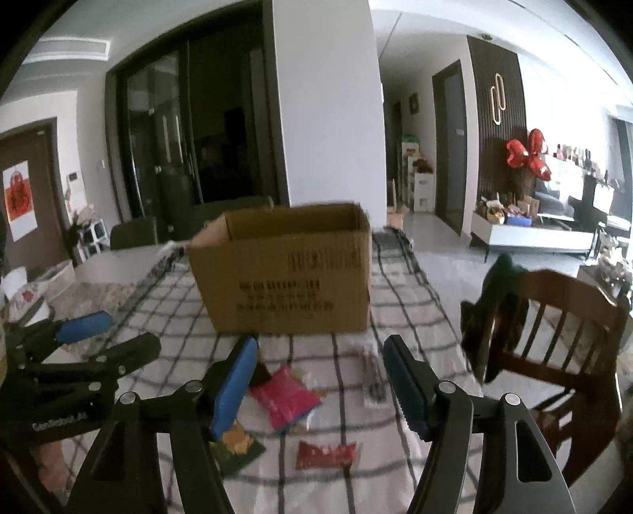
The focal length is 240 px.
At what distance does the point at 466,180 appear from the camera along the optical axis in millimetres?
2131

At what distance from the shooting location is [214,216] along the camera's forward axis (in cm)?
80.2

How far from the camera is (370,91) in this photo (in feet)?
3.543

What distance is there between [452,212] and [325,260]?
318.1 cm

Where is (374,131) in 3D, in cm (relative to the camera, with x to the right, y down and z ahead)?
(30.8, -80.0, 120.1)

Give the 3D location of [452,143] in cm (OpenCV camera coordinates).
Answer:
(168.9, -164.6, 246.0)

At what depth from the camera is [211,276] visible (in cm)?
29.0

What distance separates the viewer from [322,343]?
31.9 cm

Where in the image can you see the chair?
(554, 336)

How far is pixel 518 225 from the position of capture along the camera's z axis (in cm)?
164.9

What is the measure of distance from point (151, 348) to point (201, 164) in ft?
5.757

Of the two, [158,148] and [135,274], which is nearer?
[135,274]

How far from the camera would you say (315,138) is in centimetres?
124.1

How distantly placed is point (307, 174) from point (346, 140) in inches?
12.05

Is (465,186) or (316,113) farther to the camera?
(465,186)

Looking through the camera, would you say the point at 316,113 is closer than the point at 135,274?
No

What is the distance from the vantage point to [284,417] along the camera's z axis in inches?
8.20

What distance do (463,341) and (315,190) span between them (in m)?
1.218
